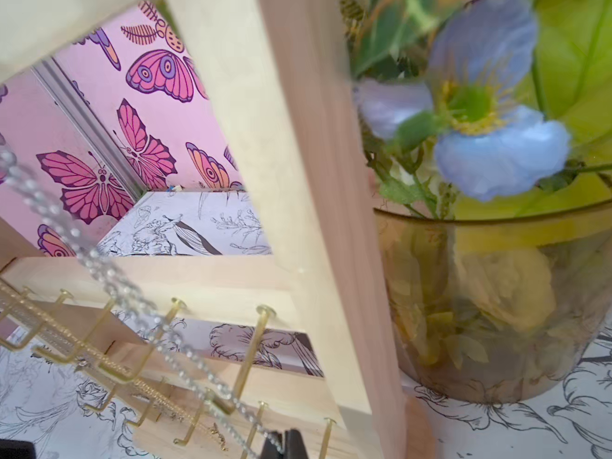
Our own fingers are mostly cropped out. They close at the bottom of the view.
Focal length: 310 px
Q1. camera view, up or down, to get the fingers pointed at the light wooden ladder-like stand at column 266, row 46
1: down
2: up
A1. 2: up

Q2. For the light wooden ladder-like stand, what's the left/right correction for the gripper?
A2. Left by 0.2cm

Q3. How far from the camera would you say the light wooden ladder-like stand is?
1: 6.8cm
2: 3.8cm
A3. 2: 3.8cm

